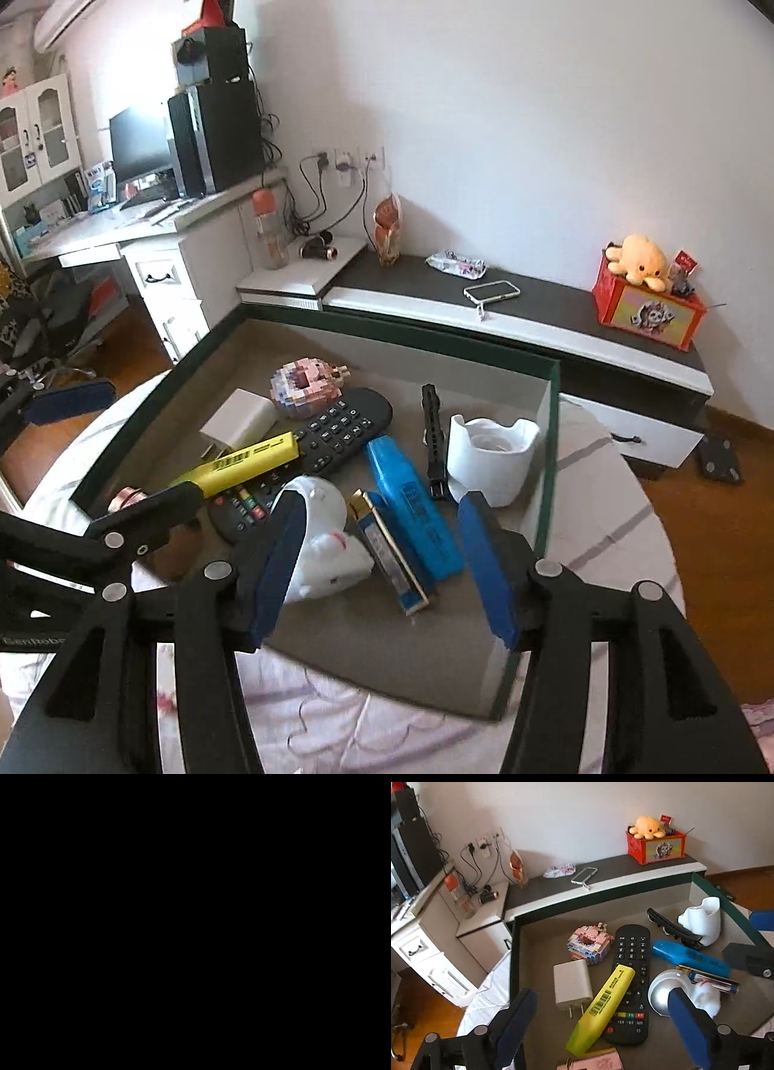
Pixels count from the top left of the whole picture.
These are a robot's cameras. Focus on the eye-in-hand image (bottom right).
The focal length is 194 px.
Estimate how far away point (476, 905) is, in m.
0.935
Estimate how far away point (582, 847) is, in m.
1.092
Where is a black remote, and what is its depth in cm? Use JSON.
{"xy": [630, 982], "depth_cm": 19.0}
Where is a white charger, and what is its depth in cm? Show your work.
Location: (571, 986)
Edges: (554, 992), (591, 986)
Size in the image = sqrt((591 - 554)^2 + (992 - 986)^2) = 37 px
Actual size: about 3.9 cm
Distance = focal length * actual size / size in the image = 194 * 3.9 / 37 = 20.4 cm
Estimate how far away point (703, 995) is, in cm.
14.5
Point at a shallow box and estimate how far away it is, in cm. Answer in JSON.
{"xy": [530, 1049], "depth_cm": 15.1}
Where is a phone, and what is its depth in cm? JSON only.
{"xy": [584, 876], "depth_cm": 102.3}
